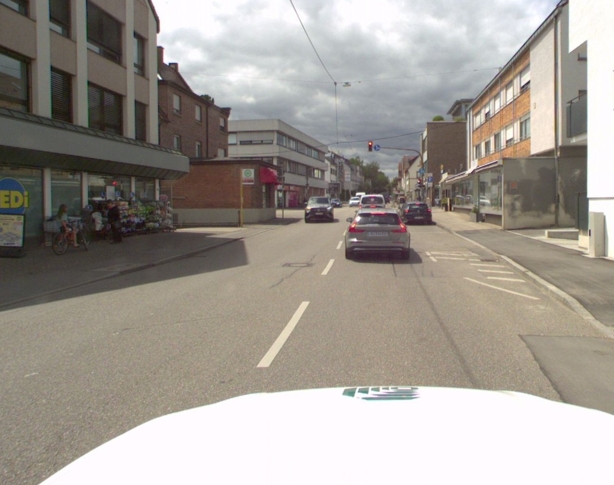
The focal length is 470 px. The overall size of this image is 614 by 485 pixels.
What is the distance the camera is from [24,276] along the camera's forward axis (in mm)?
11626

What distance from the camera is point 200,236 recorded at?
2217cm

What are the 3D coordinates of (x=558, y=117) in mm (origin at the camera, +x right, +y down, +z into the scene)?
(11879, -5764, 20082)

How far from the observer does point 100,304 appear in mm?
8287

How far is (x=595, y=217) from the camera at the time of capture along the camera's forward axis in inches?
455

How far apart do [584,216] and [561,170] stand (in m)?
8.32

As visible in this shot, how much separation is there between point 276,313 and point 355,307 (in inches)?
46.0

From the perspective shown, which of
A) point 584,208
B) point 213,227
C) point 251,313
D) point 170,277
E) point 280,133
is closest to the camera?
point 251,313

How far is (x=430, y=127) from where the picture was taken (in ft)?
188

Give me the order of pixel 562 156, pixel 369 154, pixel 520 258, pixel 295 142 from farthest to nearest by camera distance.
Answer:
pixel 295 142
pixel 369 154
pixel 562 156
pixel 520 258

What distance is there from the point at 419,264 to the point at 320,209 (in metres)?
20.2

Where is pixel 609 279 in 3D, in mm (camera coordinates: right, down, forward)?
(5829, 721, 8253)

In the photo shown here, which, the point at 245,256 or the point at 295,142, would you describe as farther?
the point at 295,142

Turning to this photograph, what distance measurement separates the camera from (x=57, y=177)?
17031mm

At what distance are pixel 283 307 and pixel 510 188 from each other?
17224 millimetres

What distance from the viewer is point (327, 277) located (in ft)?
33.2

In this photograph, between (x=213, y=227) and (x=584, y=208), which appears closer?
(x=584, y=208)

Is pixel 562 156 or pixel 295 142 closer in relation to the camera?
pixel 562 156

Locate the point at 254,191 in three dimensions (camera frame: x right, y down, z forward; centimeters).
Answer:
(-327, -350, 3218)

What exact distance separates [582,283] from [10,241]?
14.2m

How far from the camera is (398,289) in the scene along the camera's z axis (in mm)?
8374

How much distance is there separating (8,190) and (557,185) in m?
21.0

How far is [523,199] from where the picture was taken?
68.0ft
